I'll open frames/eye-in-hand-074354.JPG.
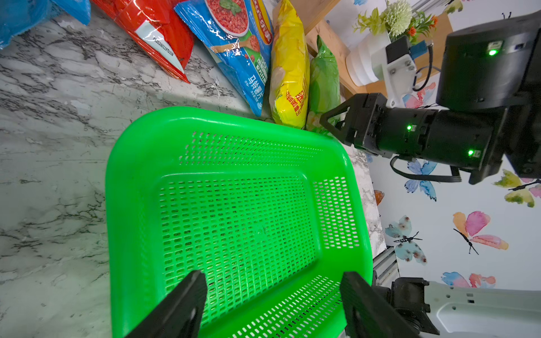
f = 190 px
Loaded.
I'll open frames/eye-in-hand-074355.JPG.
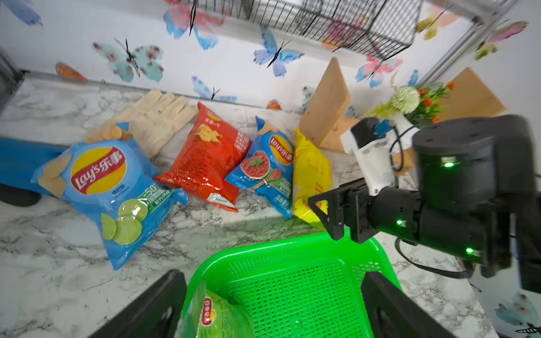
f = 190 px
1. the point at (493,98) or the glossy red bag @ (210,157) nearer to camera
The glossy red bag @ (210,157).
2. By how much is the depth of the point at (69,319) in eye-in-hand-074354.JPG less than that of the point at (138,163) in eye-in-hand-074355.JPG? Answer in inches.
6.6 in.
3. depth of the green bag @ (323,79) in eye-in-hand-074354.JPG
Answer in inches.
Approx. 13.6 in.
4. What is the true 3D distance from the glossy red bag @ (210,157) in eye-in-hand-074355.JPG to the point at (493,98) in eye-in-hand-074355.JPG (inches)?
Approx. 26.2 in.
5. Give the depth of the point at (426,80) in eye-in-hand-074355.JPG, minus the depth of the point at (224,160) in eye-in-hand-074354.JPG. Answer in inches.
17.0 in.
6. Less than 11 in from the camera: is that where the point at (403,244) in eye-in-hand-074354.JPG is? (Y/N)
N.
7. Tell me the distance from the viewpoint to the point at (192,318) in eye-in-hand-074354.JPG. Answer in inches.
Approx. 3.3 in.
